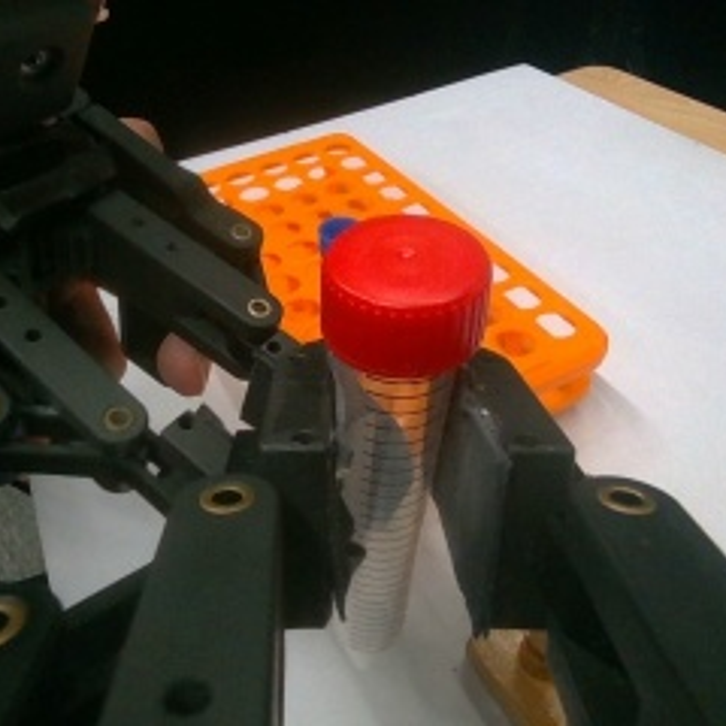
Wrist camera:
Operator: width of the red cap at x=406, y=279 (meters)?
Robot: 0.017 m
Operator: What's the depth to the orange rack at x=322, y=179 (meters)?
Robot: 0.393 m
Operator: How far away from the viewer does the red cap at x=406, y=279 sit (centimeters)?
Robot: 6.6 cm
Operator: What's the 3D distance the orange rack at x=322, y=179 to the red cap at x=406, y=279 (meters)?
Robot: 0.342 m
